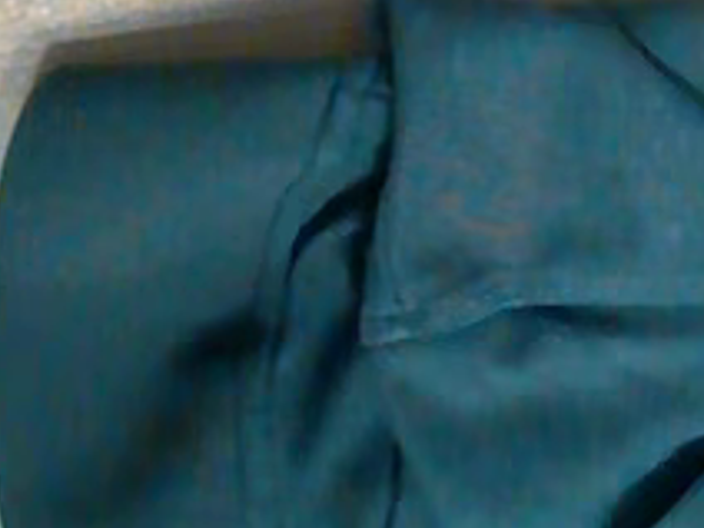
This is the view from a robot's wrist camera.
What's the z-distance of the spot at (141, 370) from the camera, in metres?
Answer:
0.246 metres.
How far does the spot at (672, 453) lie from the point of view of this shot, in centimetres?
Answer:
25.7 centimetres.
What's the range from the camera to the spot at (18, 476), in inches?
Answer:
9.7 inches.
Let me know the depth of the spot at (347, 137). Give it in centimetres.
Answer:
23.5 centimetres.
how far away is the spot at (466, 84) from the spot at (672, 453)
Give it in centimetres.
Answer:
10.3 centimetres.
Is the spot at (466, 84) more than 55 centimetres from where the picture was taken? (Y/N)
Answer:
N.
